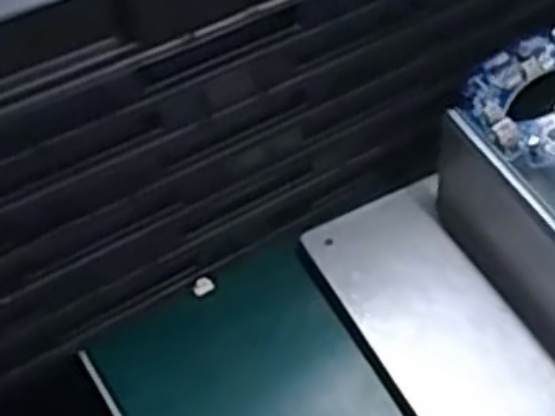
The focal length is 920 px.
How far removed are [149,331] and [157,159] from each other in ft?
0.270

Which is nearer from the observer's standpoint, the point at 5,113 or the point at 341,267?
the point at 5,113

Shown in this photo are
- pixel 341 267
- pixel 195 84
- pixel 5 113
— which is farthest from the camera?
pixel 341 267

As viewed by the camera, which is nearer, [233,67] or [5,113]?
[5,113]

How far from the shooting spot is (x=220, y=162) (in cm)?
38.2

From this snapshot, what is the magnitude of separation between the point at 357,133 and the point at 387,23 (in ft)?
0.193

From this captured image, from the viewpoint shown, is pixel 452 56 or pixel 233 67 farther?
pixel 452 56

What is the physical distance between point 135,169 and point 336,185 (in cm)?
10.7

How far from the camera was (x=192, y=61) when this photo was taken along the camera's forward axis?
33.8 cm

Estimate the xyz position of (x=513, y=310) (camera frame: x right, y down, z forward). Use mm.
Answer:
(98, 43, 378)

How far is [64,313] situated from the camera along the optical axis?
0.389 meters

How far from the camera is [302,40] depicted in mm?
359

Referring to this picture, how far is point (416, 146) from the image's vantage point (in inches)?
17.60

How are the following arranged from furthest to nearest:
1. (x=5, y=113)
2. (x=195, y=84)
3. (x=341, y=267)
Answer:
(x=341, y=267) > (x=195, y=84) > (x=5, y=113)

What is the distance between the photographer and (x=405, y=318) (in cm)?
38.5

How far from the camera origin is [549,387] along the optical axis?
35.3cm

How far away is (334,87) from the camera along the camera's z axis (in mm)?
388

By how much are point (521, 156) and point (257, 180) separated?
113 millimetres

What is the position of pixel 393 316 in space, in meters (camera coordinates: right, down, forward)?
(0.049, 0.046, 0.386)

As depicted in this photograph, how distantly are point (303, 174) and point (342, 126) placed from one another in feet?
0.090

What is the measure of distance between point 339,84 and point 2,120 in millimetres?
136

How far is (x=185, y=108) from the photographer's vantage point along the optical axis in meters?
0.353

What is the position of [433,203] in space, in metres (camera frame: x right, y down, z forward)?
(0.071, -0.002, 0.416)
